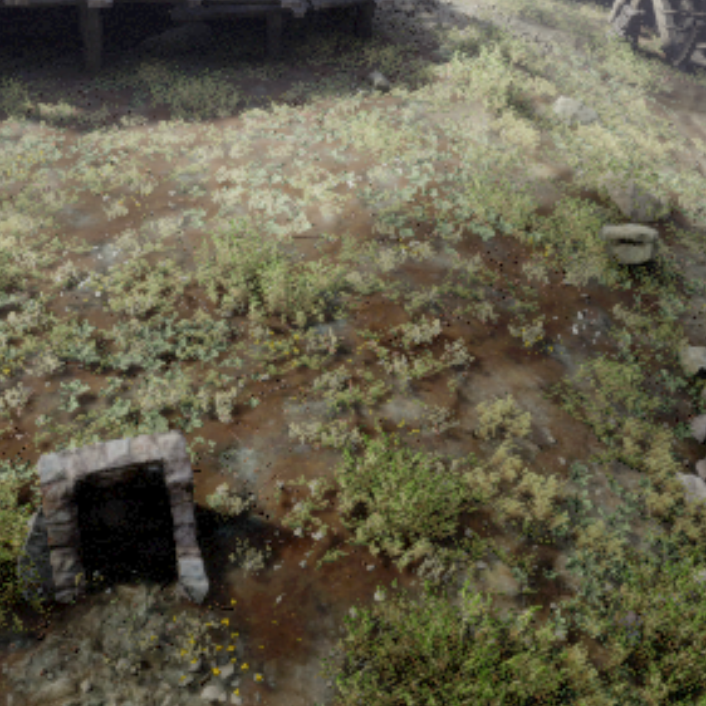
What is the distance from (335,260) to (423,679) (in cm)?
693

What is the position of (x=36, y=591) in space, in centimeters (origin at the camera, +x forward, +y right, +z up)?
(763, -290, -216)

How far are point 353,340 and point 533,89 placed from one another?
10.8 metres

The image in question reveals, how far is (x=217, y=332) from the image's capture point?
11031 mm

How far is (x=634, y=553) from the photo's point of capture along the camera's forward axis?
898cm

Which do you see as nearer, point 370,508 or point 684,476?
point 370,508

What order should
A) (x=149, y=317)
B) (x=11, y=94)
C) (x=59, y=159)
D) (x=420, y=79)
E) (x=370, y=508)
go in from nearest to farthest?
(x=370, y=508) < (x=149, y=317) < (x=59, y=159) < (x=11, y=94) < (x=420, y=79)

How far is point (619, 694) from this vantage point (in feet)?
25.0

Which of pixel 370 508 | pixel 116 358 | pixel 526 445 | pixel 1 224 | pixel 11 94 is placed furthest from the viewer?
pixel 11 94

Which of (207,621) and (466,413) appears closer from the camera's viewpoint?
(207,621)

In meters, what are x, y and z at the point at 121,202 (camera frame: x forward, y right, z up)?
(13.38, -3.85, 2.56)

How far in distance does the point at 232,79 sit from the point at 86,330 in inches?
373

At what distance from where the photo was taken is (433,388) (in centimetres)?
1027

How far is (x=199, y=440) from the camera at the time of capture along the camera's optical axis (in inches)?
369

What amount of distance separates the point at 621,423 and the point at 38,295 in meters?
8.23

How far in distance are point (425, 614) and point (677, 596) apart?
2611mm

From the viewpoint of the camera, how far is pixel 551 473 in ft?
31.6

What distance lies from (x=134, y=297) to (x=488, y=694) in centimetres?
742

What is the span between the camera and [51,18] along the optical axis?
61.2 feet

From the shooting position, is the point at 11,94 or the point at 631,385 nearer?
the point at 631,385

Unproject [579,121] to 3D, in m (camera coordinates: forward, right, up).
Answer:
(17.96, 5.19, 5.34)

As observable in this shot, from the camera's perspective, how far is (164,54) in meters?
18.7

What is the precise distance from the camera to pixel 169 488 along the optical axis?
302 inches
